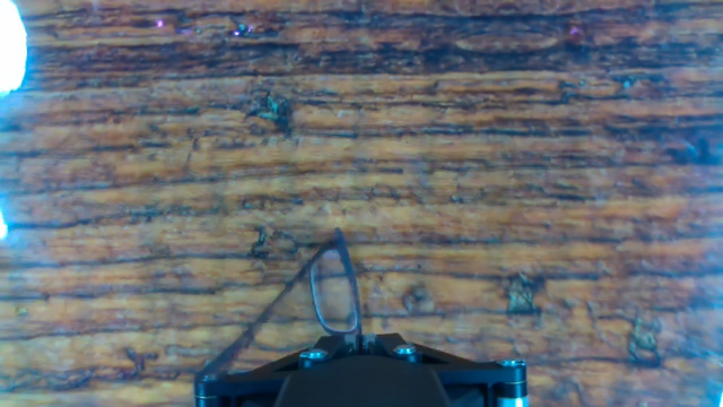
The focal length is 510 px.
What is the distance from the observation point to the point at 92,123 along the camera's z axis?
0.943 feet

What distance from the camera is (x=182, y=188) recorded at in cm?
29.2

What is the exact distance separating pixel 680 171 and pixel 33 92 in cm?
36.2

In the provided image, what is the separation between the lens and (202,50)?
0.280 m

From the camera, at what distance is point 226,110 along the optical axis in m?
0.285

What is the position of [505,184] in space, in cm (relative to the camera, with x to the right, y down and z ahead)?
(7.8, -1.5, 28.7)

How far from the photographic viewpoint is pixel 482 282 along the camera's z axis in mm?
297

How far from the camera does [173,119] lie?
286mm

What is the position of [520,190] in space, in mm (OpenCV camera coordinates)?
(87, -11, 287)

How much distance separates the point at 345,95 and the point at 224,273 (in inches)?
4.90

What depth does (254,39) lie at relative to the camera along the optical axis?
10.94 inches

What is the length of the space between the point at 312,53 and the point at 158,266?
0.496 ft

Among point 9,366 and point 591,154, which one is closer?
point 591,154

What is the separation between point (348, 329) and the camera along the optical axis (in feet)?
0.998

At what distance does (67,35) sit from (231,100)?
0.095 m

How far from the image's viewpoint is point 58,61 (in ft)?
0.926

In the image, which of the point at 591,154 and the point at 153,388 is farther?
the point at 153,388

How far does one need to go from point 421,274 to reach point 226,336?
0.402ft

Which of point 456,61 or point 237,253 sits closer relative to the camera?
point 456,61

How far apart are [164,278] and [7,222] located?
0.097m

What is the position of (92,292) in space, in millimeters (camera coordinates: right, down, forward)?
(-162, 48, 304)
